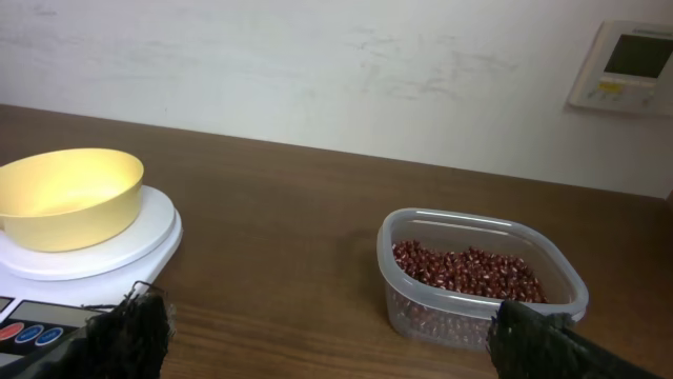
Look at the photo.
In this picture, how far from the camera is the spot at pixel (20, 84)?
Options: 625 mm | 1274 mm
625 mm
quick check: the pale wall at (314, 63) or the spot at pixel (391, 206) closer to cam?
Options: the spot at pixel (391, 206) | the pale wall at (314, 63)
the spot at pixel (391, 206)
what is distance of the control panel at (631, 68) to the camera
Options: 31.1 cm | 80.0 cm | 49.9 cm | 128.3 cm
49.9 cm
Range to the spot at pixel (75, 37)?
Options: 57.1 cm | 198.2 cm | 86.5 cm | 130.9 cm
57.1 cm
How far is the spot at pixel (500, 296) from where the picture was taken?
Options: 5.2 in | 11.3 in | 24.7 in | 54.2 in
11.3 in
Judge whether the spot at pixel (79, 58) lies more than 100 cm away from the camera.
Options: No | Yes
No
